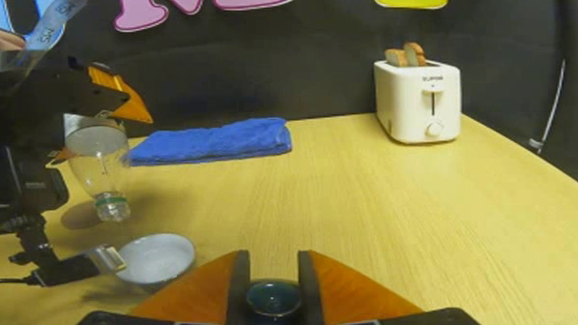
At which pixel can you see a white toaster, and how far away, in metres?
(419, 99), 0.492 metres

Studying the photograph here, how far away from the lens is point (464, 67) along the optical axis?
654 mm

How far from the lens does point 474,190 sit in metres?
0.39

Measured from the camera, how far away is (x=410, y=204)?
0.39 m

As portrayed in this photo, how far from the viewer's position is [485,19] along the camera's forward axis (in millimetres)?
575

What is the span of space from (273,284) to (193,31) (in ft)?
2.15

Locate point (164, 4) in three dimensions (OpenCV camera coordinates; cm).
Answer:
(-27.2, -39.4, 56.0)

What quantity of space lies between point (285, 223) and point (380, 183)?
0.16m

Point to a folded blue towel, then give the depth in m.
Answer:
[212, 140], 0.676 m

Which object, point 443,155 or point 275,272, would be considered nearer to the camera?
point 275,272

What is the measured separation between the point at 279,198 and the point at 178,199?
17.3 centimetres

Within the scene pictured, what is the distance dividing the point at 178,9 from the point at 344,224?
1.953 feet

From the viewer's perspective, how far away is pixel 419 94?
48.6cm

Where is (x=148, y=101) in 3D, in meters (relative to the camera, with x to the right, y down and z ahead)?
(-0.350, -0.171, 0.700)

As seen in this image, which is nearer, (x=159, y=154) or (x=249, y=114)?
(x=159, y=154)

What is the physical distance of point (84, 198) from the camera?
1.693ft

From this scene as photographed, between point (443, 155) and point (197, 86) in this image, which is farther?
point (197, 86)

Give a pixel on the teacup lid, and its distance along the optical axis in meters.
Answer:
(273,317), 0.101 meters

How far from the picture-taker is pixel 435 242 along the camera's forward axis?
0.31 m

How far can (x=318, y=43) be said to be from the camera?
2.104ft
